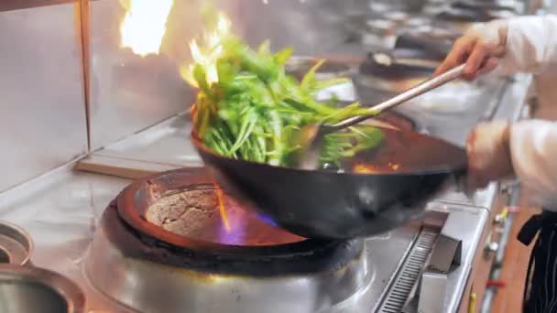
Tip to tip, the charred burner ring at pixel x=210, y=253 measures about 0.38 metres.
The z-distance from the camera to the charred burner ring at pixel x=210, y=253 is 1.43 metres.
